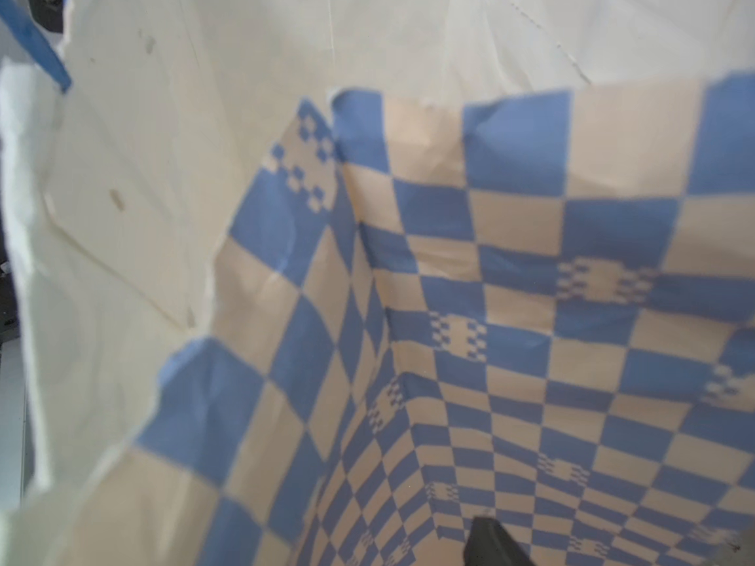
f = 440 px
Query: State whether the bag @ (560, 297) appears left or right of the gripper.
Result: right
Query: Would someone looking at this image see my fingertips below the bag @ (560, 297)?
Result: yes
